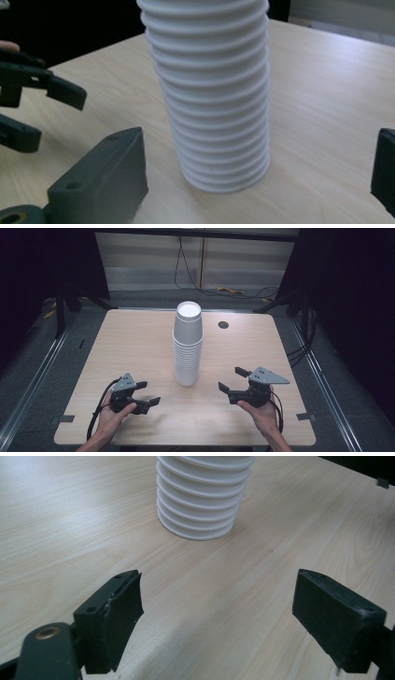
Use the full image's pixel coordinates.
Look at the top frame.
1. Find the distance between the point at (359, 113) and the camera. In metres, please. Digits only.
0.33
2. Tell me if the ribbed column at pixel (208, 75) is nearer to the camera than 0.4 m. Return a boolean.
True
